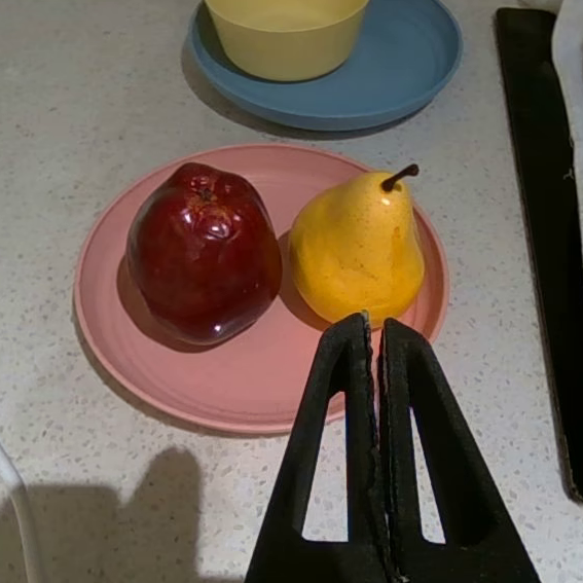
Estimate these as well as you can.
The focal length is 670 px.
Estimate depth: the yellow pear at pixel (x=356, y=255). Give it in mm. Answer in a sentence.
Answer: Measured from the camera, the yellow pear at pixel (x=356, y=255) is 314 millimeters away.
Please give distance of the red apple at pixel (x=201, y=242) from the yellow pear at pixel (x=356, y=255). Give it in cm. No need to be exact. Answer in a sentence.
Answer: The direct distance between the red apple at pixel (x=201, y=242) and the yellow pear at pixel (x=356, y=255) works out to 7 centimeters.
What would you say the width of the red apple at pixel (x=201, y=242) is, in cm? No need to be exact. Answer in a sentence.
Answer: The span of the red apple at pixel (x=201, y=242) from edge to edge is 7 centimeters.
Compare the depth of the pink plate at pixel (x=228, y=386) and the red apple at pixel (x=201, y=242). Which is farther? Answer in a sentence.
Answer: Between the pink plate at pixel (x=228, y=386) and the red apple at pixel (x=201, y=242), the greater distance from the camera belongs to the pink plate.
